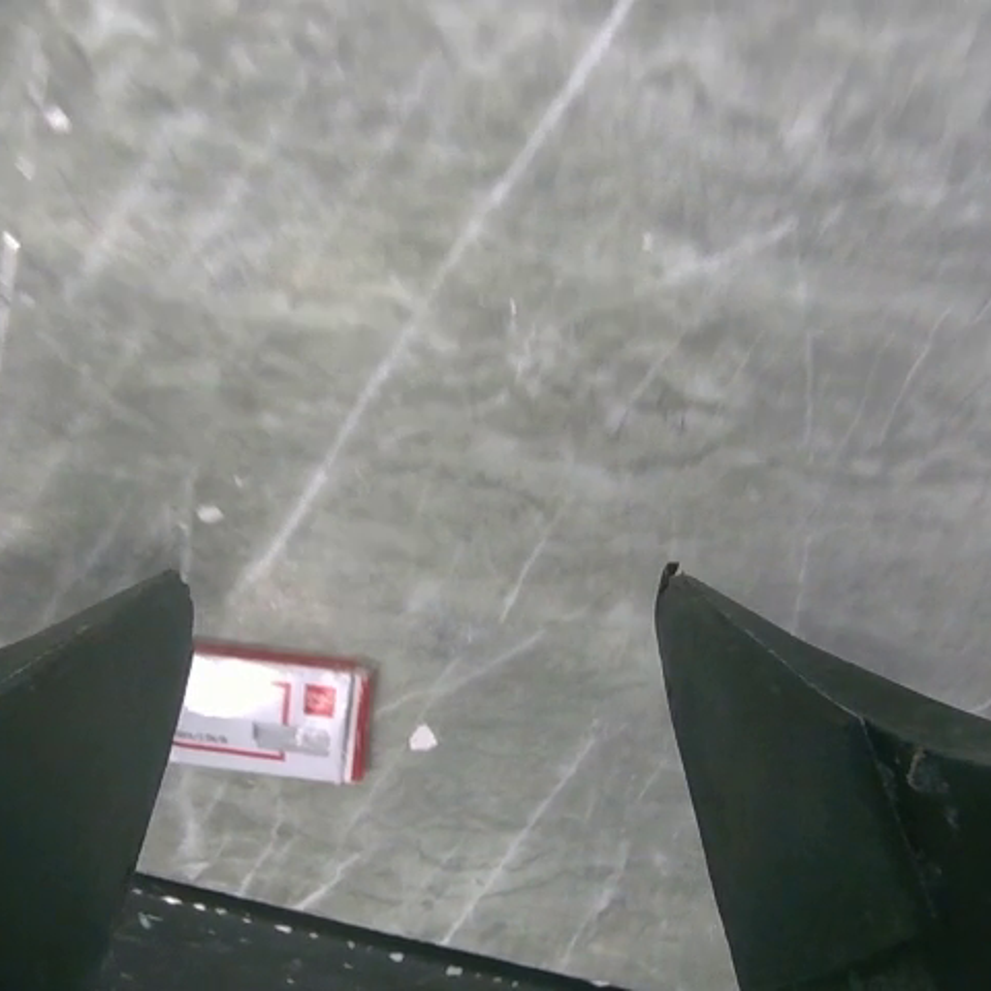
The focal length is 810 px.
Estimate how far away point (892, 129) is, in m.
0.253
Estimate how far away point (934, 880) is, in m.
0.064
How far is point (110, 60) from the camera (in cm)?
26.9
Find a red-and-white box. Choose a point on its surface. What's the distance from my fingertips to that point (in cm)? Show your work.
Where the fingertips would meet: pixel (421, 592), depth ≈ 14.9 cm
Red-and-white box: pixel (267, 711), depth ≈ 27.0 cm
Ahead = object depth - fingertip depth = 27.0 - 14.9 = 12.1 cm
Right of the fingertips ≈ -5.6 cm
Down from the fingertips ≈ 5.5 cm
Total distance = sqrt(ahead^2 + right^2 + down^2) = sqrt(12.1^2 + (-5.6)^2 + 5.5^2) = 14.4 cm
